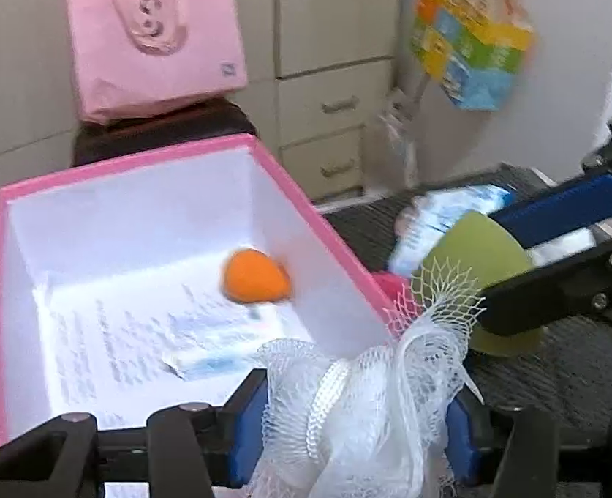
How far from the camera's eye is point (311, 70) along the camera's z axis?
1.272 meters

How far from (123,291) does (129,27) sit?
658 mm

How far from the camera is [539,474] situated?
0.076 metres

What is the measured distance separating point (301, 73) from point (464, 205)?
90.6 centimetres

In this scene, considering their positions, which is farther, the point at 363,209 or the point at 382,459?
the point at 363,209

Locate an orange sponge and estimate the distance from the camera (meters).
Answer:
(253, 277), 0.413 meters

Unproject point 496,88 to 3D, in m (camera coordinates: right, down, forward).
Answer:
(0.373, -0.319, 1.007)

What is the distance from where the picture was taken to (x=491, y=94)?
101.8 centimetres

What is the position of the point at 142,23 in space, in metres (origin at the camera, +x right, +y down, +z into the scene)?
(-0.303, -0.408, 0.908)

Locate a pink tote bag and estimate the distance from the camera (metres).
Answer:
(154, 39), 0.924 metres

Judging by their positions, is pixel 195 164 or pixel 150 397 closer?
pixel 150 397

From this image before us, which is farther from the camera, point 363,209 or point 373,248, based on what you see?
point 363,209

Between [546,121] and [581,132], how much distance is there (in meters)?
0.089

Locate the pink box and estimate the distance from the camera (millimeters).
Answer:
[311,219], 348 millimeters

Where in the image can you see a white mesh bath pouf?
(363, 424)

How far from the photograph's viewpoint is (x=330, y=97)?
1347mm

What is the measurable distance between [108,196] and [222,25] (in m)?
0.672

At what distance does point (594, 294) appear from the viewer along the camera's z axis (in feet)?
0.431

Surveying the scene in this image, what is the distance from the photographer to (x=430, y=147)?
1372 mm

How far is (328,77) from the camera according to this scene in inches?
51.60

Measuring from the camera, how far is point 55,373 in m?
0.366
